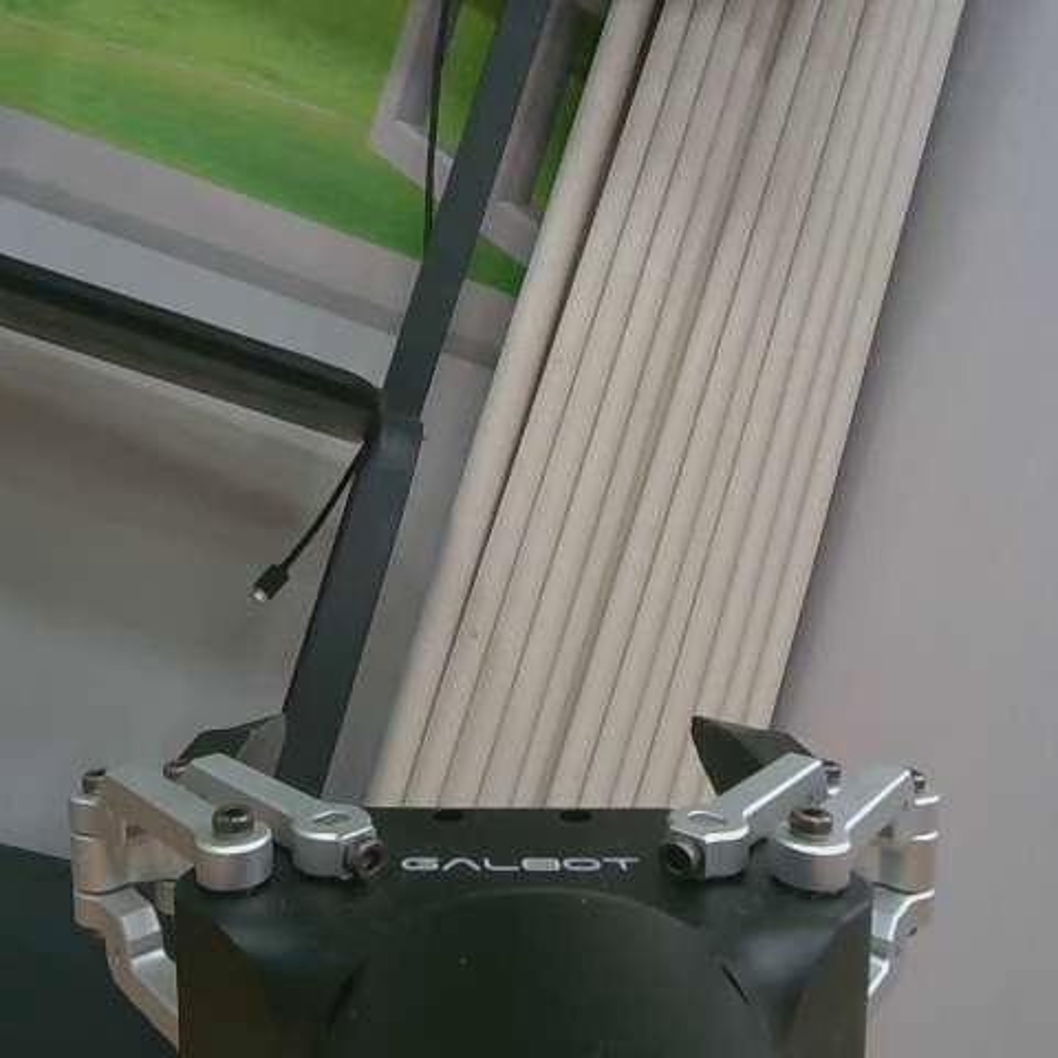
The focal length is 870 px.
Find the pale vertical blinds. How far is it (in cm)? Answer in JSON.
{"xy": [679, 441], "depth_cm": 82.1}
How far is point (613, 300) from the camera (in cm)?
80.8
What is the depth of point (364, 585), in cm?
63.5
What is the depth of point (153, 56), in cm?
85.6
